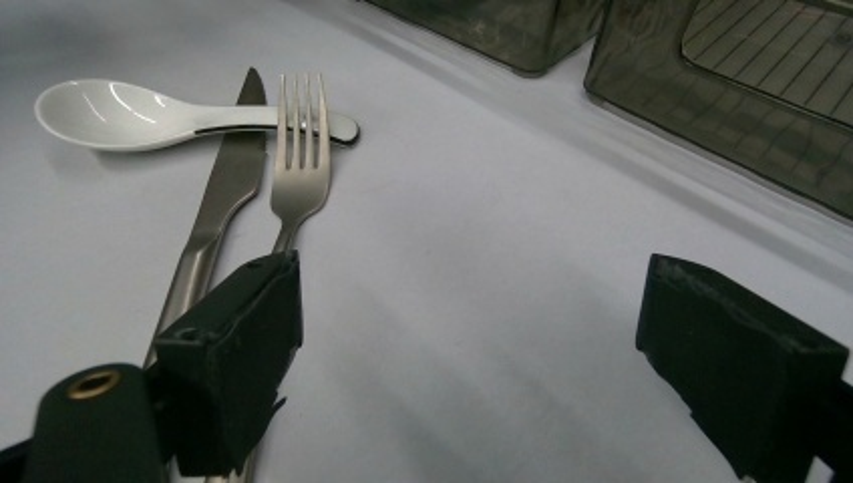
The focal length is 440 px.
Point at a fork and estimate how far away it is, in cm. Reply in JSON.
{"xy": [300, 172], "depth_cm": 18.0}
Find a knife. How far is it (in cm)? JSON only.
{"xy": [240, 157], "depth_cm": 18.7}
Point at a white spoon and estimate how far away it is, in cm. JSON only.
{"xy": [105, 115], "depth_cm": 19.2}
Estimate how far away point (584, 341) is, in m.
0.133
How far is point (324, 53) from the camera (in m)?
0.239
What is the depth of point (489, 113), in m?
0.201
